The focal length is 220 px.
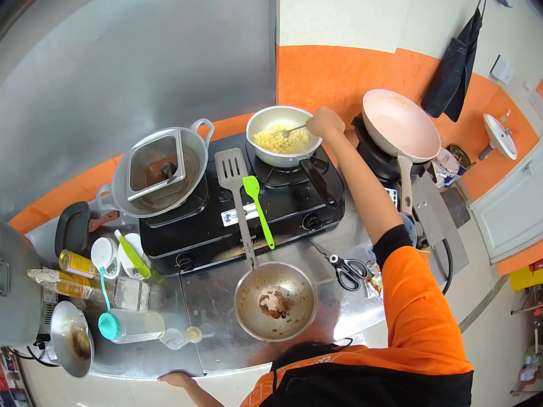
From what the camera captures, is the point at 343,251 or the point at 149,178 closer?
the point at 149,178

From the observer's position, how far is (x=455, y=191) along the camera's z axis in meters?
1.656

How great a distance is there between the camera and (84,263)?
49.3 centimetres

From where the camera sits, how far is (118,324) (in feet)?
1.013

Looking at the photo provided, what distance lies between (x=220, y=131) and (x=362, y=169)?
65.5 centimetres

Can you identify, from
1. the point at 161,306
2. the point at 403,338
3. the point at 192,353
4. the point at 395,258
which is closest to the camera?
the point at 403,338

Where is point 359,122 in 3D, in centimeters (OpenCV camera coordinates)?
(27.8, -25.8, 62.0)

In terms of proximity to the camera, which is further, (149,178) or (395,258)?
(149,178)

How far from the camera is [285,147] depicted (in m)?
0.580

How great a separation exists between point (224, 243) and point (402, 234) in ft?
1.358

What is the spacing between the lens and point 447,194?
1.671m

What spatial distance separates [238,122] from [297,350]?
0.818 metres

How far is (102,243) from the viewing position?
55.7cm

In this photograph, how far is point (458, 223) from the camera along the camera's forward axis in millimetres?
1492

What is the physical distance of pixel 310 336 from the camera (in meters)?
0.500

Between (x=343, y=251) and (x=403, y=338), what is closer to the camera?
(x=403, y=338)

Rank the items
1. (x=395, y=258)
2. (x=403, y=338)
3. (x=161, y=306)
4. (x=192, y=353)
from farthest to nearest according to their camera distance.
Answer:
(x=161, y=306), (x=192, y=353), (x=395, y=258), (x=403, y=338)

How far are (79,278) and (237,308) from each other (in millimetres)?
559

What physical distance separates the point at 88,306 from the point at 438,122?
2.243 m

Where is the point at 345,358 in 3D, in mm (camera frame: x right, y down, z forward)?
(105, 217, 237)

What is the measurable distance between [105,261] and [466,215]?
8.868ft

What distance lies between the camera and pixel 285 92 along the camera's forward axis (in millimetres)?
668

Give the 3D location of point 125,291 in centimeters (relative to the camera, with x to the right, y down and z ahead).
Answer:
(-41.1, 24.5, 47.6)
